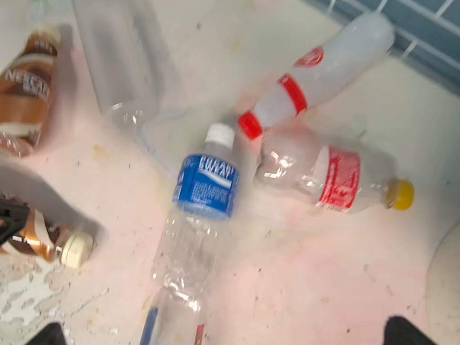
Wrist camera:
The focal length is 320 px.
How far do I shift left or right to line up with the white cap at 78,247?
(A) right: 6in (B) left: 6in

(B)

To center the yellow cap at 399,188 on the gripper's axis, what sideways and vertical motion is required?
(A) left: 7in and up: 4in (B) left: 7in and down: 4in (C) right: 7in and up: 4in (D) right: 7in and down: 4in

(D)

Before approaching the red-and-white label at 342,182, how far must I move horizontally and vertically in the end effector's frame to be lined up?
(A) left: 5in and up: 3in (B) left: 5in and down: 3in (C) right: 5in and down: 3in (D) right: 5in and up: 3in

(C)

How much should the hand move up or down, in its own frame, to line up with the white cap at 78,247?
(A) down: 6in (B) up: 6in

(A)

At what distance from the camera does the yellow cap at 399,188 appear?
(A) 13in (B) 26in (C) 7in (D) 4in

(A)

